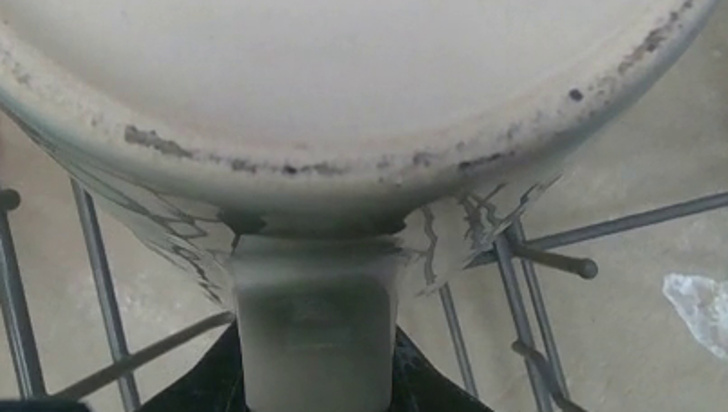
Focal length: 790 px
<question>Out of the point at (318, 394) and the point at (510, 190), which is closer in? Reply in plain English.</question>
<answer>Of the point at (318, 394) and the point at (510, 190), nearest the camera position is the point at (510, 190).</answer>
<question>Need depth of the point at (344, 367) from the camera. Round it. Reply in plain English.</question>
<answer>The point at (344, 367) is at a depth of 9 centimeters.</answer>
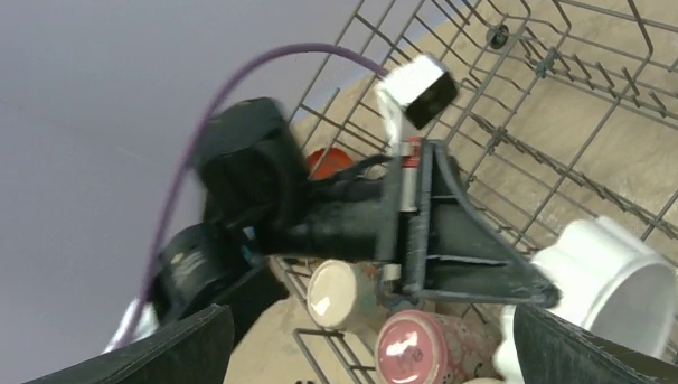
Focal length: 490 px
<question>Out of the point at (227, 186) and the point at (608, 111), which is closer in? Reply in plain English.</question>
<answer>Of the point at (227, 186) and the point at (608, 111), nearest the camera position is the point at (227, 186).</answer>
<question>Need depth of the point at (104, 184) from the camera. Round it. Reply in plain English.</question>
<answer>The point at (104, 184) is at a depth of 102 centimeters.</answer>
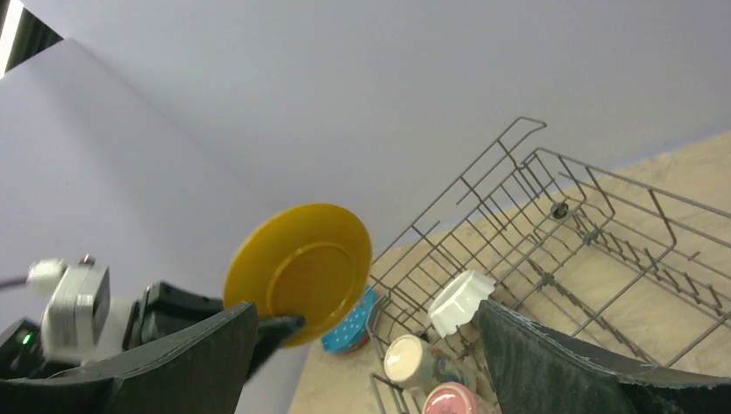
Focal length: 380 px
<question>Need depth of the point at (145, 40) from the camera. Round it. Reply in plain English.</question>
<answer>The point at (145, 40) is at a depth of 85 centimeters.</answer>
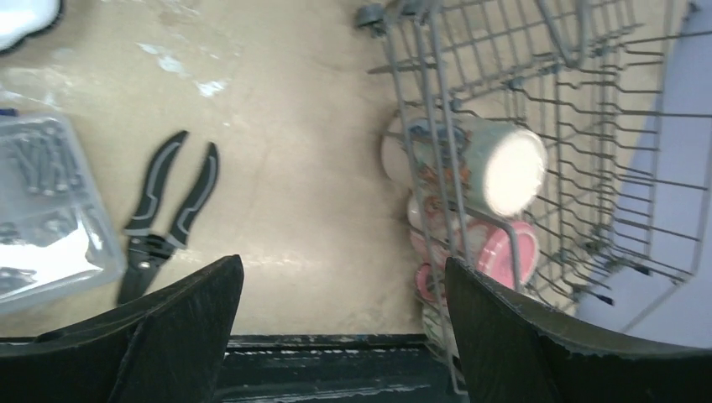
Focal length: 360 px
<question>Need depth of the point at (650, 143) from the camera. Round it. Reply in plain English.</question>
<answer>The point at (650, 143) is at a depth of 75 centimeters.</answer>
